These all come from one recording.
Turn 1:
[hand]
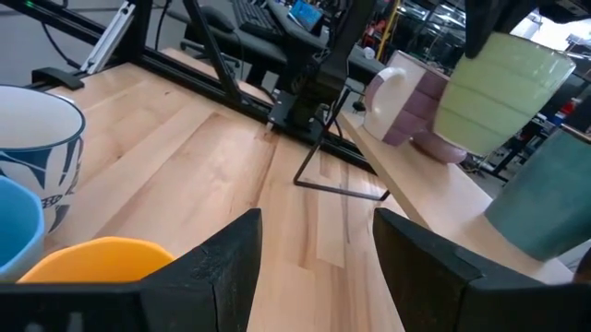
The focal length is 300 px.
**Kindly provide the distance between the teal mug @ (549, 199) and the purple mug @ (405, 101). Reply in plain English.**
The purple mug @ (405, 101) lies at a distance from the teal mug @ (549, 199) of about 17.5 cm.

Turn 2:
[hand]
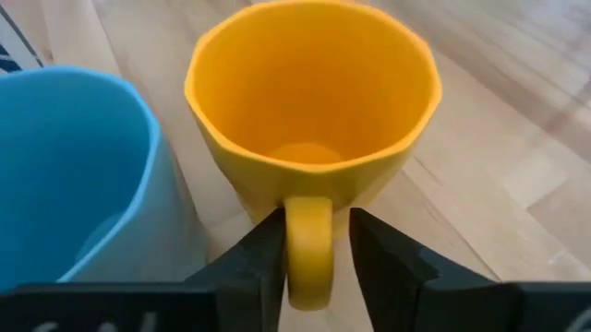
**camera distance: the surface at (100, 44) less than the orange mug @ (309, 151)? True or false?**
false

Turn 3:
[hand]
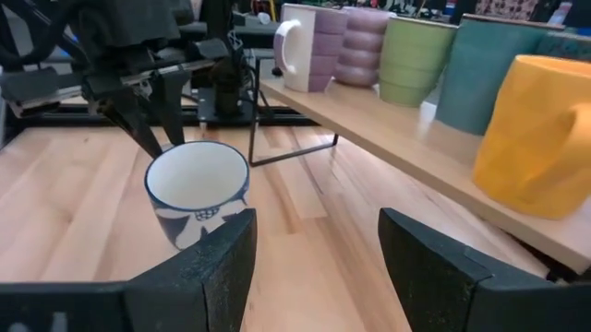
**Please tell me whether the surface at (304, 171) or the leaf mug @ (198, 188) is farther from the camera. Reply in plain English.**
Of the surface at (304, 171) and the leaf mug @ (198, 188), the one sitting further away is the surface at (304, 171).

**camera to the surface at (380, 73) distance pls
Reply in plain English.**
Along the camera's viewing axis, the surface at (380, 73) is 41.3 cm out.

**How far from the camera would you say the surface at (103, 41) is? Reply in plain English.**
The estimated depth of the surface at (103, 41) from the camera is 23.2 cm.

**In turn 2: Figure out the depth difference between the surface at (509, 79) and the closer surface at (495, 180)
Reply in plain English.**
Subtracting the depth of the surface at (495, 180) from that of the surface at (509, 79) gives 5.1 cm.

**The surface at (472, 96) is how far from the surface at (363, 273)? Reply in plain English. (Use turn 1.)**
The vector from the surface at (363, 273) to the surface at (472, 96) has a length of 25.3 cm.

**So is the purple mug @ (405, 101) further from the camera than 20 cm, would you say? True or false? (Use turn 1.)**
true

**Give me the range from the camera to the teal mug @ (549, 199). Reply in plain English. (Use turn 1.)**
The depth of the teal mug @ (549, 199) is 29.5 cm.

